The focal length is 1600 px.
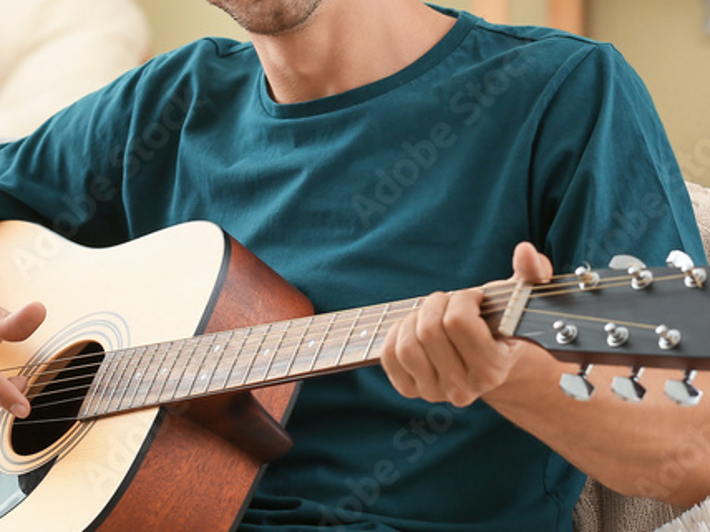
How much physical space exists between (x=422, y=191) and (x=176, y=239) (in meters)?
0.22

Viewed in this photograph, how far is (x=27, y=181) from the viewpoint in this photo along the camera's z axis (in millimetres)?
1567

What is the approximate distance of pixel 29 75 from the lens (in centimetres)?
321

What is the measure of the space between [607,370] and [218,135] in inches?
19.0

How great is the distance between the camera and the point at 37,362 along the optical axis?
4.57ft

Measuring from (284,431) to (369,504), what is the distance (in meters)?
0.10

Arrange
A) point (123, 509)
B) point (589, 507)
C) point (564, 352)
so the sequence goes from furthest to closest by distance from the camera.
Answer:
point (589, 507) → point (123, 509) → point (564, 352)

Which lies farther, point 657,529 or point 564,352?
point 657,529

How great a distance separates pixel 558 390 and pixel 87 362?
1.46ft

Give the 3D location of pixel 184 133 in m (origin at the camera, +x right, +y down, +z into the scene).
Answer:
(-0.16, -0.12, 1.48)

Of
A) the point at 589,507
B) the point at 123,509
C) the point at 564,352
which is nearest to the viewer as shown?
the point at 564,352

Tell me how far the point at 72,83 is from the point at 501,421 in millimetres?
1977

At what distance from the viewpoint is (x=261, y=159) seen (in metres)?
1.40

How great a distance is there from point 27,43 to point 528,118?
86.5 inches

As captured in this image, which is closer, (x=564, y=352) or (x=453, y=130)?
(x=564, y=352)

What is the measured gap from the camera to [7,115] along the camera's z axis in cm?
310

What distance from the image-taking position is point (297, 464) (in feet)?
4.40

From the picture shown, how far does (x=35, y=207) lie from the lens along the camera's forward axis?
1.57 meters

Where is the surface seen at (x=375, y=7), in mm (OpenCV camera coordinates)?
(18, -222, 1363)

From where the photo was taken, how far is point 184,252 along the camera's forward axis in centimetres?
134

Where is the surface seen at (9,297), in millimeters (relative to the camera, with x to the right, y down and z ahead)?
(-325, 30, 1488)

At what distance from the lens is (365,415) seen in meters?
1.33
